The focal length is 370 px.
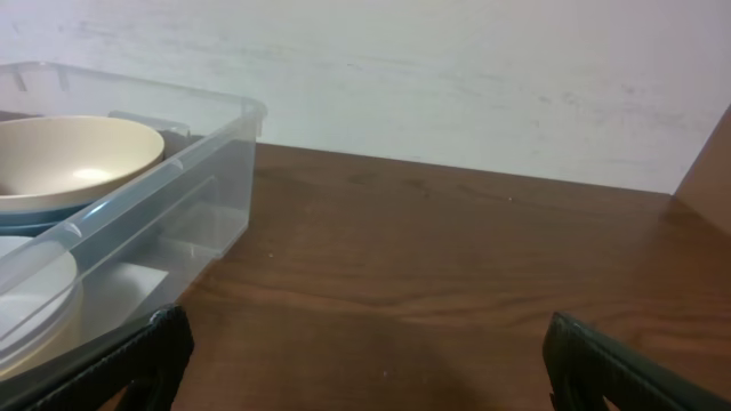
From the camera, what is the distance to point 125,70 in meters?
0.573

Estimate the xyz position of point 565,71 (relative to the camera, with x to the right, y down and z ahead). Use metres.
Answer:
(0.304, -0.198, 0.549)

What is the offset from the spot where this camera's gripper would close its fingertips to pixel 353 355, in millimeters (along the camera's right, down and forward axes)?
(-7, 83, 193)

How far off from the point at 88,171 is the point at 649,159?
2.611ft

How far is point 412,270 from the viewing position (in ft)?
1.262

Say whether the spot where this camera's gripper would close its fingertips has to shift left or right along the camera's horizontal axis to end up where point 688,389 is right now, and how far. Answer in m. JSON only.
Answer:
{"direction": "right", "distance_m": 0.052}

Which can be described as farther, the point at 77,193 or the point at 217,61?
the point at 217,61

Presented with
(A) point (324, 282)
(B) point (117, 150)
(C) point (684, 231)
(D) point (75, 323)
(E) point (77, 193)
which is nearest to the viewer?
(D) point (75, 323)

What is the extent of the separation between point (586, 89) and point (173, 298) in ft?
2.015

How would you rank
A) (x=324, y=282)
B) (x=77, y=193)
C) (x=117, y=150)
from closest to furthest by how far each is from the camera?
(x=77, y=193), (x=324, y=282), (x=117, y=150)

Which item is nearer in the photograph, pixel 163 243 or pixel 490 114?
pixel 163 243

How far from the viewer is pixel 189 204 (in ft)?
0.918

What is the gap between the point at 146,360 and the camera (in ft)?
0.264

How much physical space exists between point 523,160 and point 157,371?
0.632 metres

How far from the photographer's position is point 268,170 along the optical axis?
0.541m

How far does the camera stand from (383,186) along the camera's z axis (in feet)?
1.766

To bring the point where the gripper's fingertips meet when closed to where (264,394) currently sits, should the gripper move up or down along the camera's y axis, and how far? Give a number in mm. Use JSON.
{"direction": "down", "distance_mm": 96}

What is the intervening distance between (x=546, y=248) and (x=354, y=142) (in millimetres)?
330

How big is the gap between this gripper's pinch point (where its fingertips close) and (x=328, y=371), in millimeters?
201

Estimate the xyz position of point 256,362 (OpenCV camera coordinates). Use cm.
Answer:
(-7.8, 11.7, 27.2)

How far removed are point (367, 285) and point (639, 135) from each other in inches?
20.99

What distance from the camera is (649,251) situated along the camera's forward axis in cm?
46.8

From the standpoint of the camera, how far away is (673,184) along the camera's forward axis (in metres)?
0.628

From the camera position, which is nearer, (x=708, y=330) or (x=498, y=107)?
(x=708, y=330)

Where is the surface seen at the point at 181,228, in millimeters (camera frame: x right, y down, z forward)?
(-138, 19, 281)

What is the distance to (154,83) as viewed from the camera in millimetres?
386

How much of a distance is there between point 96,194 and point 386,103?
418 mm
